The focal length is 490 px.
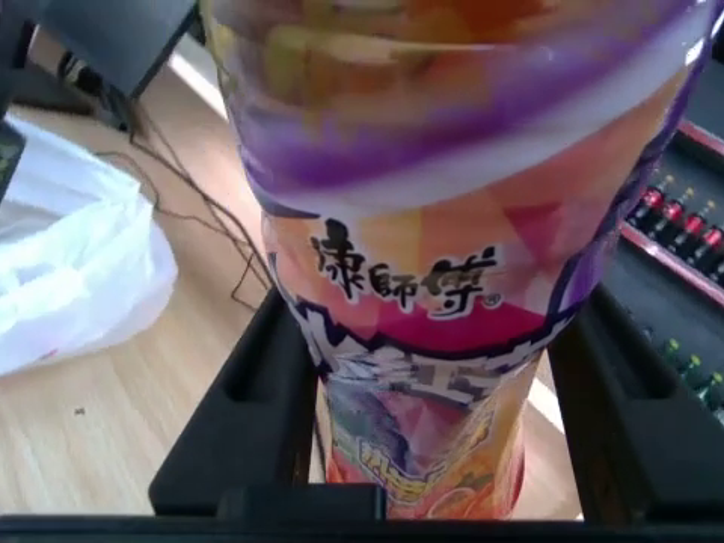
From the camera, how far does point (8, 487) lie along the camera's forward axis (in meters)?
0.293

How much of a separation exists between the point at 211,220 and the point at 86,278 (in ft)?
1.097

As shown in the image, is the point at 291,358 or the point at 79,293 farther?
the point at 79,293

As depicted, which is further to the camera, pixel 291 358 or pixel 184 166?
pixel 184 166

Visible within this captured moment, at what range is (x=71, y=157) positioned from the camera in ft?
1.509

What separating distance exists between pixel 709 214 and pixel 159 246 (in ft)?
7.402

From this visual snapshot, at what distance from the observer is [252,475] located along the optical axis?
0.229ft

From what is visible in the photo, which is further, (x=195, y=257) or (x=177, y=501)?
(x=195, y=257)

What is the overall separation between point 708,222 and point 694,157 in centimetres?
31.1

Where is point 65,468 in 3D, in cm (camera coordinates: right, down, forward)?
(-18.4, 12.3, 31.8)

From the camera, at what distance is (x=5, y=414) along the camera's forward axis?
33.0cm

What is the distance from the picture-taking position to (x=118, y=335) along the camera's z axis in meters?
0.405

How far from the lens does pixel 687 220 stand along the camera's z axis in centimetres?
197.4

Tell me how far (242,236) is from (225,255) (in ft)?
0.114

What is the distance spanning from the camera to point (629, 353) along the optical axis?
8.5 cm

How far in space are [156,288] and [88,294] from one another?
73mm

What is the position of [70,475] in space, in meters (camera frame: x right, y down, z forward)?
(-0.180, 0.127, 0.315)

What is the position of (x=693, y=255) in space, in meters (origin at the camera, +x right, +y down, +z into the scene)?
(1.382, -0.065, 1.937)

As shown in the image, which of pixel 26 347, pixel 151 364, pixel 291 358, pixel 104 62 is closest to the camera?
pixel 291 358

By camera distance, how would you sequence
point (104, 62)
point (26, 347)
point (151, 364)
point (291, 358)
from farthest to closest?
point (104, 62) > point (151, 364) > point (26, 347) > point (291, 358)

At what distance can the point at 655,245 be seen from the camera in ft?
6.549

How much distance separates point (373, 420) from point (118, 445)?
0.321 metres

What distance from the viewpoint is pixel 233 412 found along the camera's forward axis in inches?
3.16
